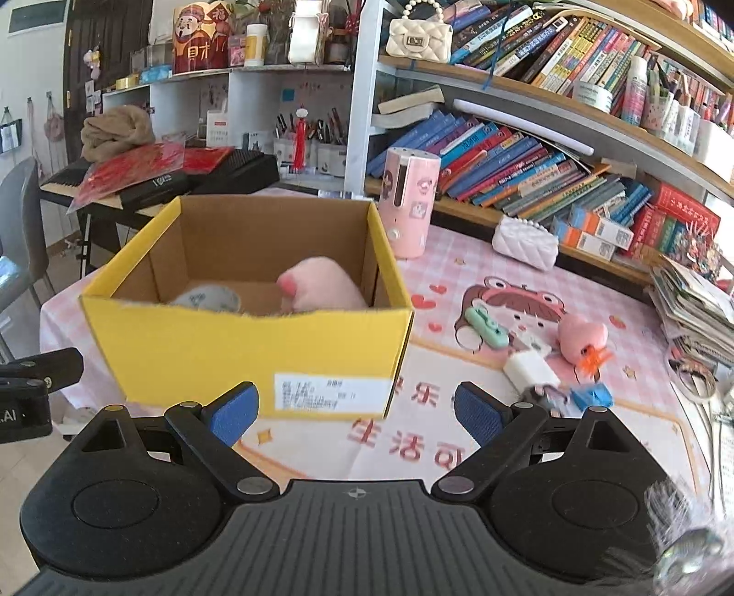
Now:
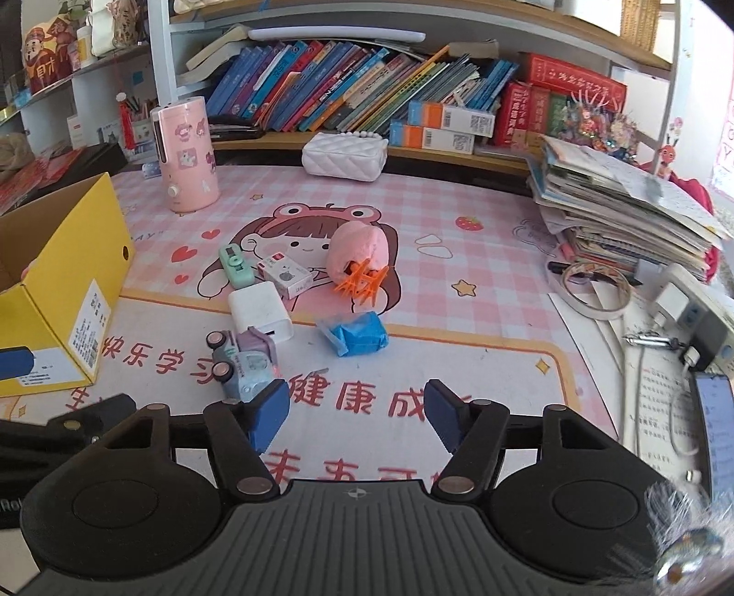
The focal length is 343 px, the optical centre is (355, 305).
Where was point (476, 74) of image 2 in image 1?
[623, 193]
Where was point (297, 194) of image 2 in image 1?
[494, 269]
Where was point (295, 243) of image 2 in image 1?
[517, 317]
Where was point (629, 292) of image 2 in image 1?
[714, 386]
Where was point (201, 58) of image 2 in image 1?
[397, 107]
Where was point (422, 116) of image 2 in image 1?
[584, 222]
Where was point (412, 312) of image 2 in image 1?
[608, 386]
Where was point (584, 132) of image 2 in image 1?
[689, 256]
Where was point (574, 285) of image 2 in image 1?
[683, 378]
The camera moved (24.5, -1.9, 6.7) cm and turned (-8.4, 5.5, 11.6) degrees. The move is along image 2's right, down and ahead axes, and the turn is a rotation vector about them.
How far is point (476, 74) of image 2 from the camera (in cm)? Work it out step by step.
In image 1: (623, 193)
Lens distortion: too large to triangulate
Depth: about 47.7 cm
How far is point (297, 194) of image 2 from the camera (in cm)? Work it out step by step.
In image 1: (494, 269)
Lens distortion: too large to triangulate
Depth: about 48.8 cm
